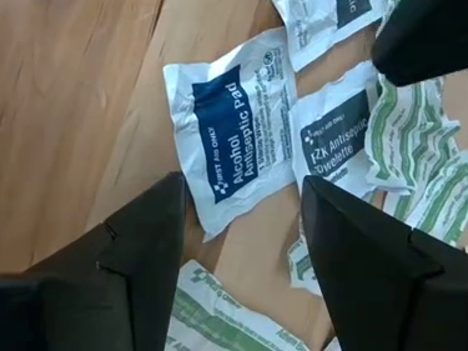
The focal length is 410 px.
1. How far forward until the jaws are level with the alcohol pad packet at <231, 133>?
0.2 in
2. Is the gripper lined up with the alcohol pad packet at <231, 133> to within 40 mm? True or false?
true
